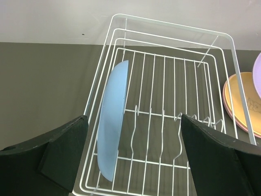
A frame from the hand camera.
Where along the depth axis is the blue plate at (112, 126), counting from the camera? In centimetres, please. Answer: 19.5 centimetres
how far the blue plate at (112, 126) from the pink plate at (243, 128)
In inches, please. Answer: 14.1 inches
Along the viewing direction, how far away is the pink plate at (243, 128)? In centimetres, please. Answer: 38.9 centimetres
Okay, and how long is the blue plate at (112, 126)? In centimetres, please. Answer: 16.3 centimetres
